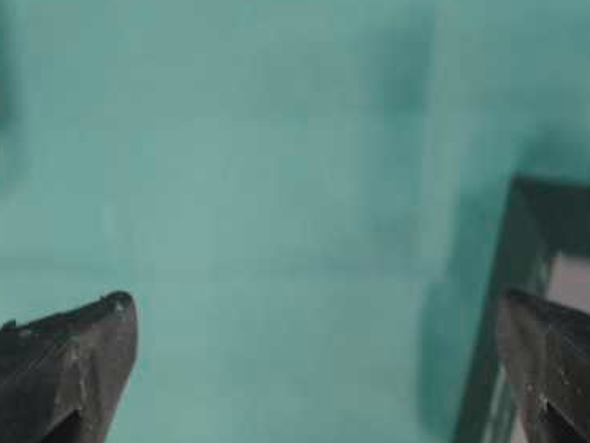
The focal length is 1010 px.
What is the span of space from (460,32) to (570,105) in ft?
0.182

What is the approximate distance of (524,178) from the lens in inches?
16.85

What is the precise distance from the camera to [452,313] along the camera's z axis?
0.452 meters

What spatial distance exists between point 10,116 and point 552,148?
226 millimetres

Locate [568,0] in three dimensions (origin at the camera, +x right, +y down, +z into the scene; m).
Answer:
(0.108, -0.087, 0.405)

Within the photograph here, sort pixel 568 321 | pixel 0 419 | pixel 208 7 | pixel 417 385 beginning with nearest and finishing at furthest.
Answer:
1. pixel 0 419
2. pixel 568 321
3. pixel 208 7
4. pixel 417 385

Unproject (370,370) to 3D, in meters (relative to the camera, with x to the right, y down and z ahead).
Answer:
(0.035, 0.068, 0.462)

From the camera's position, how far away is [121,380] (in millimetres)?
160

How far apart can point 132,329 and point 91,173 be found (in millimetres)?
268

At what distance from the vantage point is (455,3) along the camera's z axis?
0.405 m

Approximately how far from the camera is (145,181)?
431 mm

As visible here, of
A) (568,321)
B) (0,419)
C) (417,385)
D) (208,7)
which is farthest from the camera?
(417,385)

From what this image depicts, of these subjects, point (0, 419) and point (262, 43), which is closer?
point (0, 419)

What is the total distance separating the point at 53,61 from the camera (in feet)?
1.358

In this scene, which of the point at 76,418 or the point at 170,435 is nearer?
the point at 76,418

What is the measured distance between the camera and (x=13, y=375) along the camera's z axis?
0.385 feet

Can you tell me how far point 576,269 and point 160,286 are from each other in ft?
0.609

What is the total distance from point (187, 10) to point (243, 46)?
26 mm

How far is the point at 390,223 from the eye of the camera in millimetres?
437

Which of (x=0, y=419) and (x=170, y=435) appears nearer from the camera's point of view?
(x=0, y=419)

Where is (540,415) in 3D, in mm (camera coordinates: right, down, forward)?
(32, 25, 130)

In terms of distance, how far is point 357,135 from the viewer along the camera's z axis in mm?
424

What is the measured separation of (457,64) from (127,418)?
220 mm
